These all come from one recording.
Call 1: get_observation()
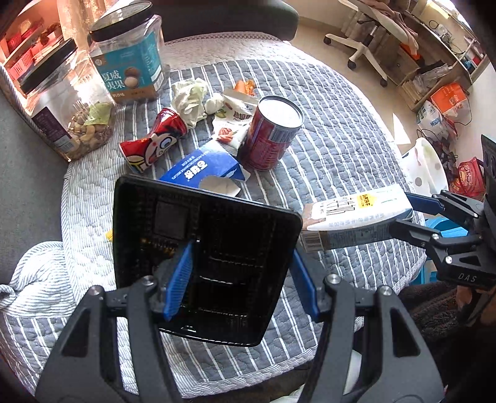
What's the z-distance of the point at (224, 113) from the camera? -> 26.1 centimeters
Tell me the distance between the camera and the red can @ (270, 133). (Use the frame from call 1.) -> 18.4 centimeters
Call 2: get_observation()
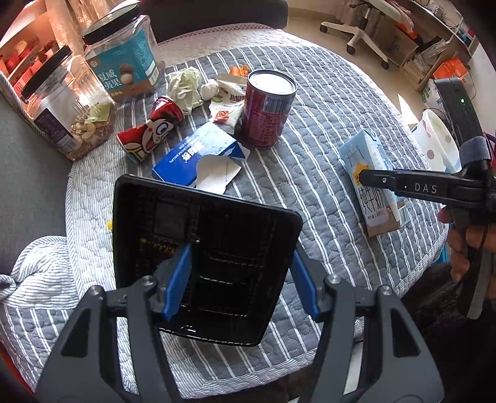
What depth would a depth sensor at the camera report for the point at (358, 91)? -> 28.7 centimeters
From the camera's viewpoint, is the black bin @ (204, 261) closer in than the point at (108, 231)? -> Yes
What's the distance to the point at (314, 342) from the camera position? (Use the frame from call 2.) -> 15.6 centimeters
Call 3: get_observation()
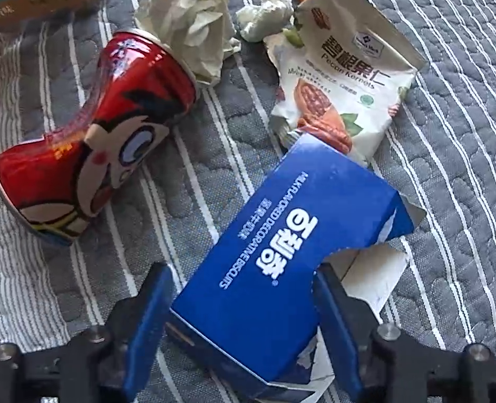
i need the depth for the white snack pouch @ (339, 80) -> 15.4 centimeters
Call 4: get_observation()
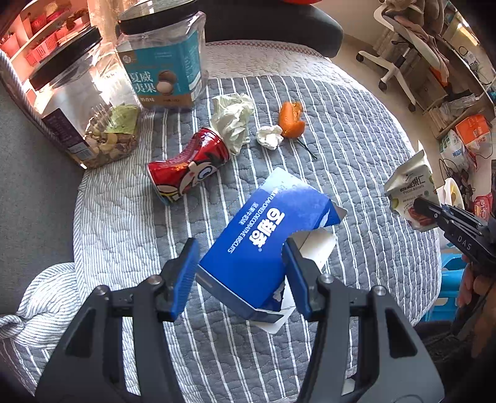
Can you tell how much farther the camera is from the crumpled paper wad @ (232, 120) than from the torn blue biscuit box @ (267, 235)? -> 5.8 centimeters
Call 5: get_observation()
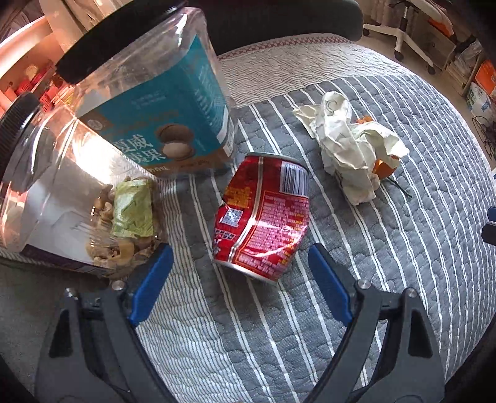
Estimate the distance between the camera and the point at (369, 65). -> 19.7 centimeters
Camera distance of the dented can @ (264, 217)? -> 11.5 centimeters
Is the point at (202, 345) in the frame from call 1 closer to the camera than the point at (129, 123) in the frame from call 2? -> Yes
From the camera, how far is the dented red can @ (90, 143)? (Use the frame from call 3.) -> 9.4 centimeters
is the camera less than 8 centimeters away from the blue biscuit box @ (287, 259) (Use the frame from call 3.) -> No
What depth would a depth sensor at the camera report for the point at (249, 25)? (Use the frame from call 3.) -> 14.9 centimeters
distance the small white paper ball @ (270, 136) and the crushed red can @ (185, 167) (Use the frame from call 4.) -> 12.0 centimeters
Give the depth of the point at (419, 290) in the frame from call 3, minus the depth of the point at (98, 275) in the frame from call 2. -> -2.7 centimeters
